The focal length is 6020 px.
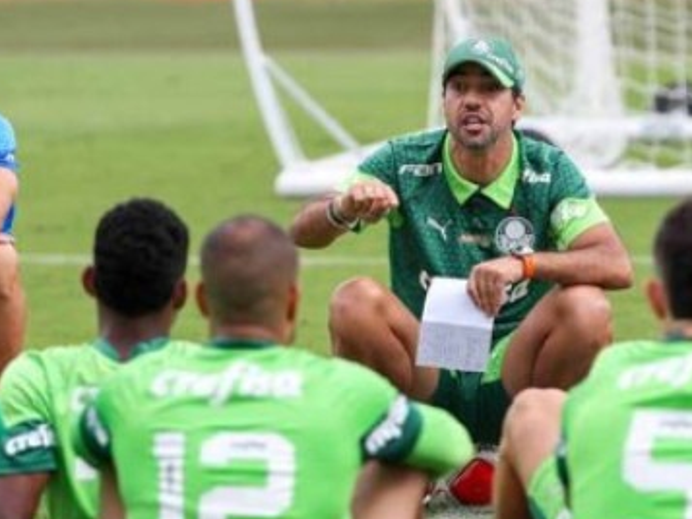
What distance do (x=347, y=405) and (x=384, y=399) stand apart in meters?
0.19

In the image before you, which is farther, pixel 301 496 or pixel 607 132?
pixel 607 132

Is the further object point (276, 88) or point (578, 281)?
point (276, 88)

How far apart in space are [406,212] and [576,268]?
816mm

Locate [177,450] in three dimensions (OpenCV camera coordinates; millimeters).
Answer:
(-303, 343, 10843)

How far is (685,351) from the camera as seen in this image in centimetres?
1063

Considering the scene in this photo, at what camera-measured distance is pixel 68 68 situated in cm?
4874

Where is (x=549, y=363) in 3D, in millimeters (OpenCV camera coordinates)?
(543, 277, 16071)

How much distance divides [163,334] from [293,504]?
187 centimetres

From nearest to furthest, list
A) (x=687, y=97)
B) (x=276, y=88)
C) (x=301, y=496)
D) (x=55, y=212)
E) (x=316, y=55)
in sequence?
(x=301, y=496), (x=55, y=212), (x=687, y=97), (x=276, y=88), (x=316, y=55)

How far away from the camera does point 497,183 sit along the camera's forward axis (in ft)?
54.3

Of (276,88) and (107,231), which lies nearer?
(107,231)

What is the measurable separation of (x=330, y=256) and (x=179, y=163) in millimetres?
7575

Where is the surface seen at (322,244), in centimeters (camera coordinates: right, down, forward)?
(-6, -4, 1672)

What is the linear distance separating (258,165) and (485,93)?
745 inches

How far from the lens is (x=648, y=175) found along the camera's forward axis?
3185 cm

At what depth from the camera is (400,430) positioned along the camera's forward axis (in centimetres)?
1122

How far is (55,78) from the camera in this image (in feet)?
153

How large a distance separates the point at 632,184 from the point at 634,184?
10mm

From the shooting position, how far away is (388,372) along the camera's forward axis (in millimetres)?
16391

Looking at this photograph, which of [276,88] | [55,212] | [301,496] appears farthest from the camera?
[276,88]

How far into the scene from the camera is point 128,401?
1106cm

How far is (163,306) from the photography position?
1241 cm
